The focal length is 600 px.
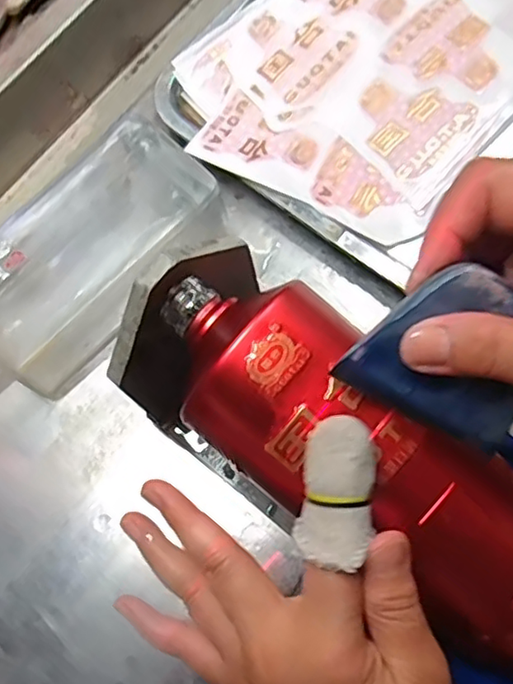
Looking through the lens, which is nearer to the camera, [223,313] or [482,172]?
[482,172]

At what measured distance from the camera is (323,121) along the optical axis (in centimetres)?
44.6

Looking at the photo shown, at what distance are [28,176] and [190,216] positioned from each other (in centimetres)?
19.8

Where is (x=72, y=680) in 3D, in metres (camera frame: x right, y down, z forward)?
(-0.111, 0.204, 0.332)

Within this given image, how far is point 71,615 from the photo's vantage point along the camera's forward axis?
13.64 inches

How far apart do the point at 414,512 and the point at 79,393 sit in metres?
0.24

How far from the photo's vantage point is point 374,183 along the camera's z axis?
0.43 metres

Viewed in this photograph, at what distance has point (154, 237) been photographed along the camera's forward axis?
0.38m

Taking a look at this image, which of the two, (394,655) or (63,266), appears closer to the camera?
(394,655)

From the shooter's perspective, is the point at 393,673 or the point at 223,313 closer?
the point at 393,673

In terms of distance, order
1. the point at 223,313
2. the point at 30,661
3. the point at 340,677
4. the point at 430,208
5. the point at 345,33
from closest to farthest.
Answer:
the point at 340,677
the point at 223,313
the point at 30,661
the point at 430,208
the point at 345,33

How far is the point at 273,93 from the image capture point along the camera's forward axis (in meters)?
0.46

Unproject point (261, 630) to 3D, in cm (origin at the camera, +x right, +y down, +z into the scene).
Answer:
(0.2, 11.6, 22.6)

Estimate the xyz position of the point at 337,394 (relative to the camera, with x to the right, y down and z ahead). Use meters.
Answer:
(0.032, 0.022, 0.238)

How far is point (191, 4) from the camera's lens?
21.80 inches

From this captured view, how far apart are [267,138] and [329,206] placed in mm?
74

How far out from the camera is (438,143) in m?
0.43

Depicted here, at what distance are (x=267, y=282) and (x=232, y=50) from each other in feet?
0.58

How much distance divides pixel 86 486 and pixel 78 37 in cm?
33.7

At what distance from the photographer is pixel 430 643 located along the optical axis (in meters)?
0.22

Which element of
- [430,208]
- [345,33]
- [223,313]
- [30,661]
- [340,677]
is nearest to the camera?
[340,677]

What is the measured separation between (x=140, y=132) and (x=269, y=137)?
0.292 ft

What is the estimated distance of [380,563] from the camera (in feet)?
0.71
